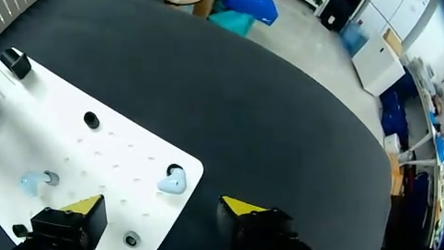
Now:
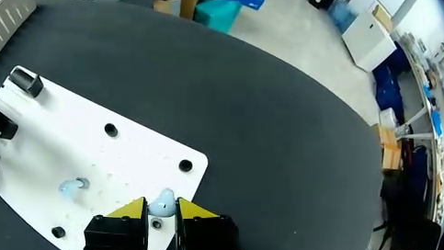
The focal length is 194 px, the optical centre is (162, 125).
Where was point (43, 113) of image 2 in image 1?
[27, 97]
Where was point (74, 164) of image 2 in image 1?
[49, 156]
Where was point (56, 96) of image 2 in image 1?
[42, 79]
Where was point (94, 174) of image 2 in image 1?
[66, 169]
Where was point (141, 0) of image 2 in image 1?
[152, 2]
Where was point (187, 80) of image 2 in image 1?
[188, 75]
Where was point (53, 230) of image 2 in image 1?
[14, 227]
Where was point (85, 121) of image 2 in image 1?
[67, 108]
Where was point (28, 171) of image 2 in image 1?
[1, 157]
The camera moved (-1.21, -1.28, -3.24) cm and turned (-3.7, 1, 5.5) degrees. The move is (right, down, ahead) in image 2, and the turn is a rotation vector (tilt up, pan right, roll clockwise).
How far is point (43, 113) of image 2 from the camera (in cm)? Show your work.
Match in image 1: (27, 97)
Lens distortion: too large to triangulate
Estimated depth ≈ 19.9 cm
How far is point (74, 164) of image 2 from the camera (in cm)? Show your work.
Match in image 1: (49, 156)
Lens distortion: too large to triangulate
Estimated depth ≈ 18.1 cm
